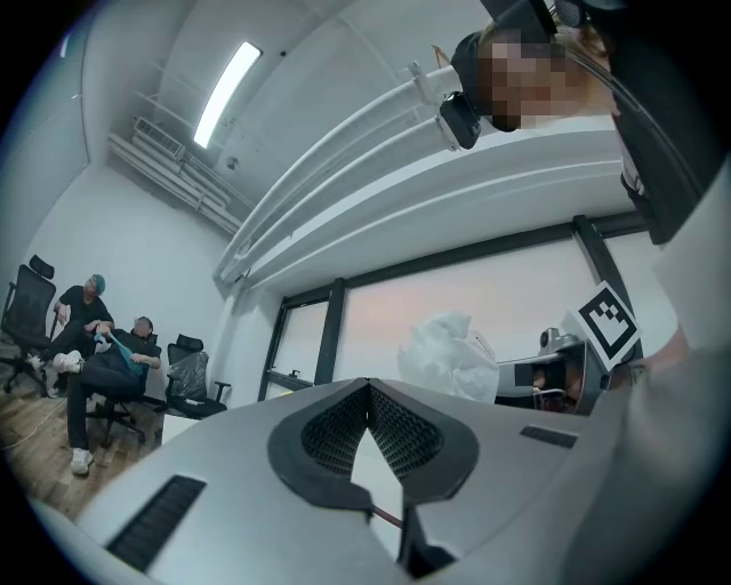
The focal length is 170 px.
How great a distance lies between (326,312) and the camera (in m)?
1.491

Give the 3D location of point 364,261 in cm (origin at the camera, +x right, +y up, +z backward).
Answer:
(-1.6, 23.5, -123.1)

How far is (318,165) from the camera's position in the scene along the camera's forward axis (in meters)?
0.792

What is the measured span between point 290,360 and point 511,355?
170.4 centimetres

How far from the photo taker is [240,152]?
1642mm

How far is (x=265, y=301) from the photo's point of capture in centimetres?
179.5

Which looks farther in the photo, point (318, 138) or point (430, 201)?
point (318, 138)

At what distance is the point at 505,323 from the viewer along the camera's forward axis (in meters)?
0.694

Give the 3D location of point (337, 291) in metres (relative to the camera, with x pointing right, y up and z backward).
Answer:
(-0.245, 0.014, -1.411)

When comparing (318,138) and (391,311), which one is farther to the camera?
(318,138)

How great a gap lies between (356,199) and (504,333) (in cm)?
114.9

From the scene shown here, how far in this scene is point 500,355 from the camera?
2.144 ft

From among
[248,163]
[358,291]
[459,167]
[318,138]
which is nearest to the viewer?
[459,167]

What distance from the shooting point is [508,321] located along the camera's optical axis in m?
0.688

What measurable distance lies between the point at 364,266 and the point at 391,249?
0.910 feet

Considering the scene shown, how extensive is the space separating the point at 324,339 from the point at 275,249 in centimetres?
114.0

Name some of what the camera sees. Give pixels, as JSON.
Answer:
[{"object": "pack", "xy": [451, 357]}]

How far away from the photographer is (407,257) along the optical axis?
112.7cm
